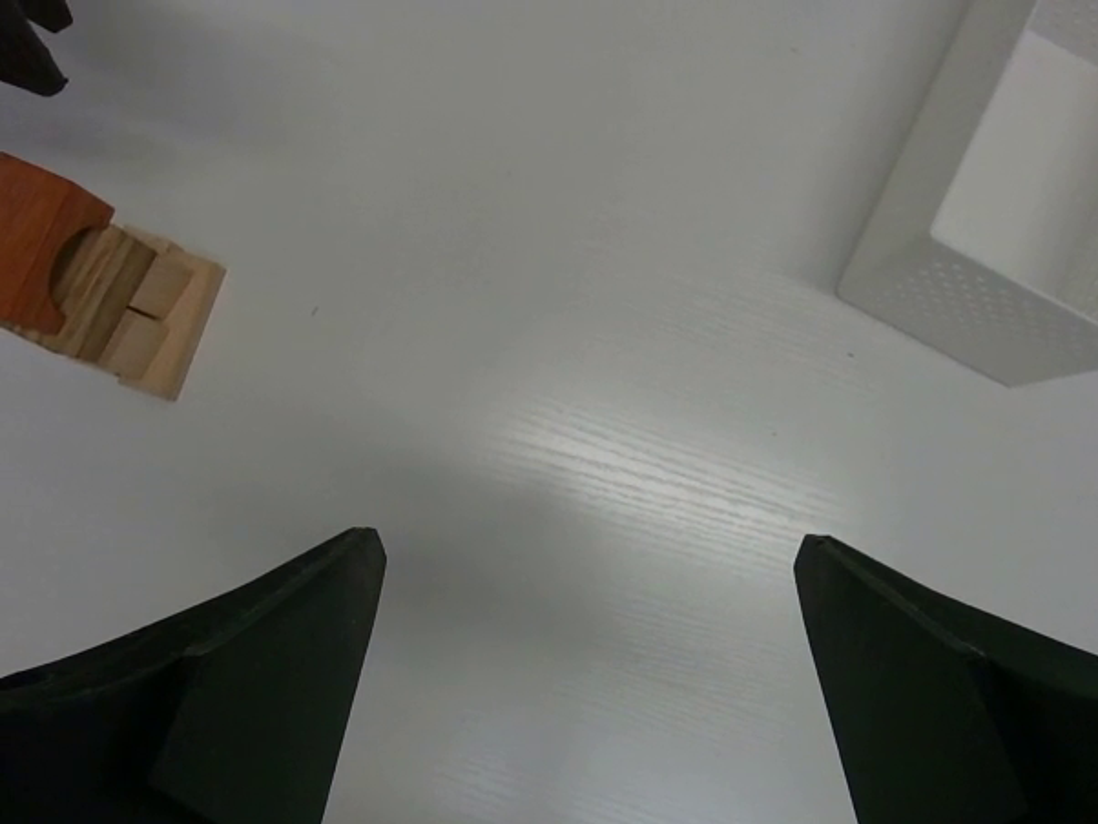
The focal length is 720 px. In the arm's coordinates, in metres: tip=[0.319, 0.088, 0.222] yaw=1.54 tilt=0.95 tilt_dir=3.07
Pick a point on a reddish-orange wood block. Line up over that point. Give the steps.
Reddish-orange wood block: at (46, 210)
Where the gripper would land: (562, 527)
Offset right in the picture ~ -0.201 m
Offset up in the picture ~ 0.126 m
Picture right, in the arm's axes = (cos(yaw), sin(yaw)) = (cos(1.54), sin(1.54)) = (0.031, 1.000)
Picture up, in the arm's axes = (-sin(yaw), cos(yaw)) = (-1.000, 0.031)
Move = offset right * picture right + offset up * picture up = -0.201 * (0.031, 1.000) + 0.126 * (-1.000, 0.031) = (-0.132, -0.197) m
New position = tip + move = (0.319, 0.088) + (-0.132, -0.197) = (0.187, -0.109) m
Length of the move = sqrt((-0.132)**2 + (-0.197)**2) = 0.237 m
Already lined up (within 0.02 m)? 0.237 >= 0.02, so no
